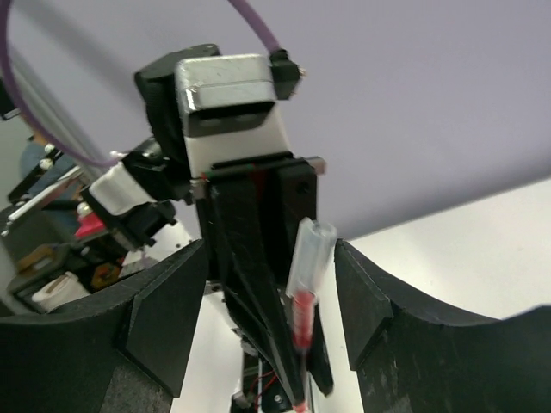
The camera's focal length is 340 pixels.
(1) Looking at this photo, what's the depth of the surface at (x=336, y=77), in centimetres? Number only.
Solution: 63.3
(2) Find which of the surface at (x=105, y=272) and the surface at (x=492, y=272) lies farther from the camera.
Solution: surface at (x=105, y=272)
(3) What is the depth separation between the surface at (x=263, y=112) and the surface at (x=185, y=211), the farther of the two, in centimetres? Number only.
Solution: 64.2
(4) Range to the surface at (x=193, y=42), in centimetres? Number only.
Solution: 58.8
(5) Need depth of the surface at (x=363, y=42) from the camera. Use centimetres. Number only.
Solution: 60.0
